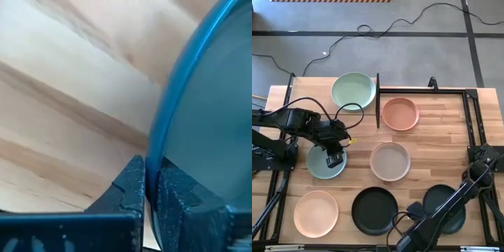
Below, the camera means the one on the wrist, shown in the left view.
[INFO] closer to viewer pixel (148,165) vs pixel (230,150): Pixel (148,165)
[INFO] closer to viewer pixel (97,163) vs pixel (42,73): Pixel (42,73)
[INFO] closer to viewer pixel (70,178) vs pixel (13,48): Pixel (13,48)
[INFO] range to pixel (6,159): 14cm
[INFO] measured distance pixel (6,159) to pixel (97,163): 6cm
